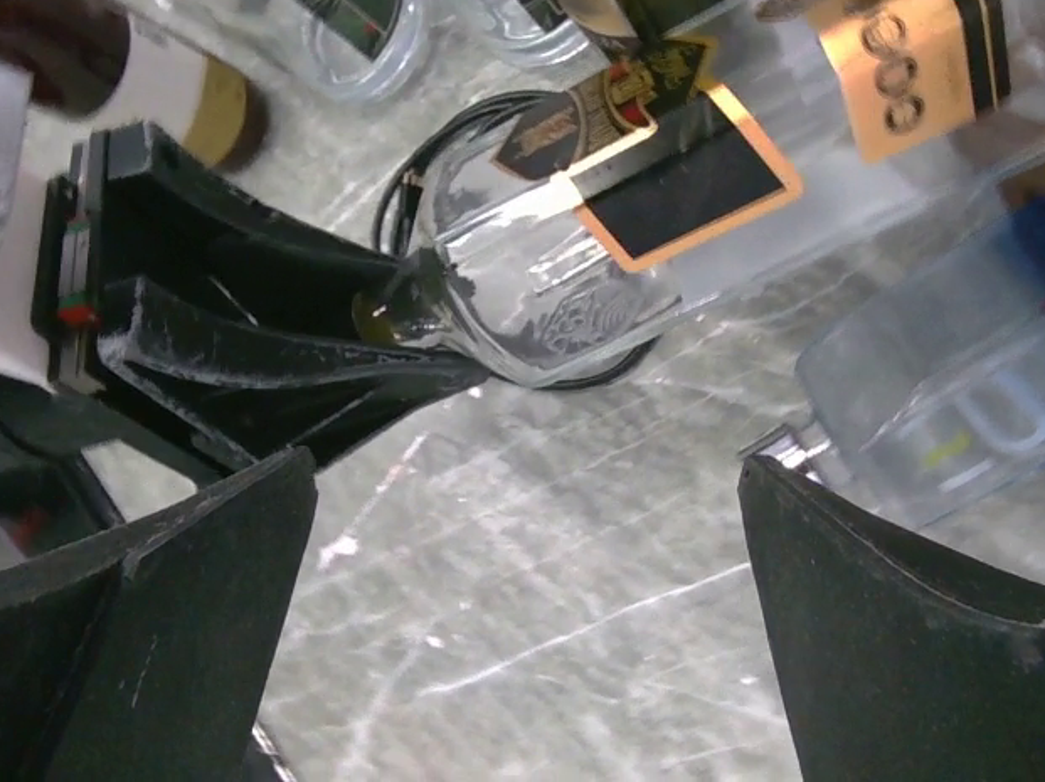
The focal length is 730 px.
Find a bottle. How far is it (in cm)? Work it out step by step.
Position in the image: (535, 290)
Endpoints: (678, 27), (792, 268)
Size in the image = √((792 − 678)² + (268 − 27)²) = 267 px
True size ≈ 7.5 cm
Depth = focal length × true size / size in the image = 730 × 7.5 / 267 = 20.5 cm
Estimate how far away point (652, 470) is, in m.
0.369
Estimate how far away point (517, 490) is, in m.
0.398
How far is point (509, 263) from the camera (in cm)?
20.6
